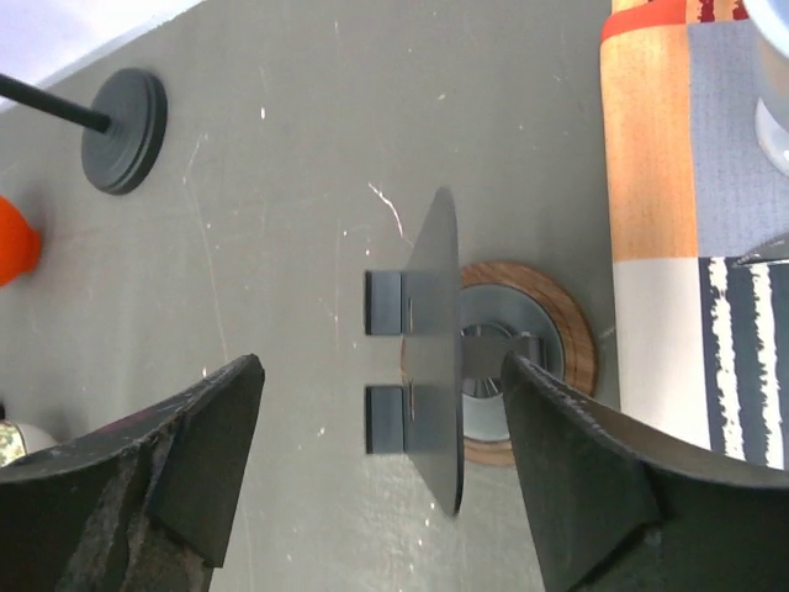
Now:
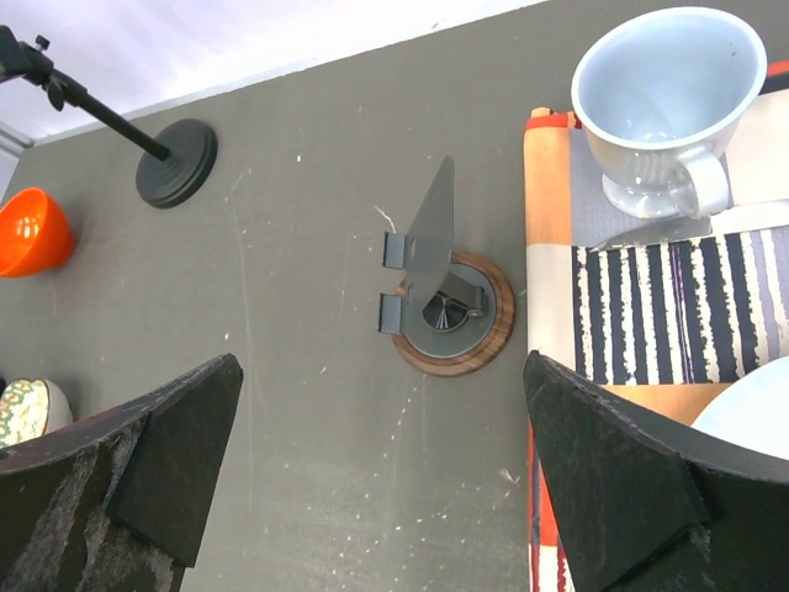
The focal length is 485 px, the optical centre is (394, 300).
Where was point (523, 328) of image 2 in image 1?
[611, 395]
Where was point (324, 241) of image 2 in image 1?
[306, 239]
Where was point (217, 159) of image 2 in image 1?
[168, 122]
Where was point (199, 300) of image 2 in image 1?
[169, 321]
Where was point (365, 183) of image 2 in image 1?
[353, 146]
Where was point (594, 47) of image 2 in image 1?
out of view
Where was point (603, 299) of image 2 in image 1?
[763, 356]
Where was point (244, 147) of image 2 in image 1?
[197, 101]
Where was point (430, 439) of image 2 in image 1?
[473, 554]
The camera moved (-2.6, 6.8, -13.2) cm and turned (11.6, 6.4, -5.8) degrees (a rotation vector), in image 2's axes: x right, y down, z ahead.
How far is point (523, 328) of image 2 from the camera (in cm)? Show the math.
Same point in image 1: (611, 395)
Lens distortion: small
Corrected for the turn = (611, 395) rotated by (-11.6, -6.4, 5.8) degrees = (545, 516)
Parallax in y = 516 − 328 = 188 px
Pixels from centre = 516 − 300 = 216 px
Depth = (focal length × move down − pixels from centre × move ahead) / parallax = (485 × 6.8 − 216 × (-13.2)) / 188 = (3298 − (-2851.2)) / 188 = 6149.2 / 188 = 32.7 cm
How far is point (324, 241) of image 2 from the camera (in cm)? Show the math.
Same point in image 1: (306, 239)
Lens distortion: small
Corrected for the turn = (306, 239) rotated by (-11.6, -6.4, 5.8) degrees = (251, 326)
Parallax in y = 326 − 241 = 85 px
Pixels from centre = 326 − 300 = 26 px
Depth = (focal length × move down − pixels from centre × move ahead) / parallax = (485 × 6.8 − 26 × (-13.2)) / 85 = (3298 − (-343.2)) / 85 = 3641.2 / 85 = 42.8 cm
